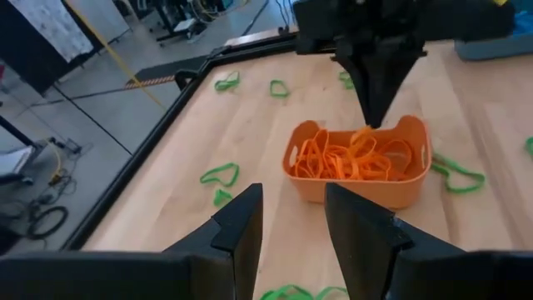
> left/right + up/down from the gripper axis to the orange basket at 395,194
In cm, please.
11.3 cm right / 7.3 cm down
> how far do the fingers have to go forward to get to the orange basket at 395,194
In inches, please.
5.4 in
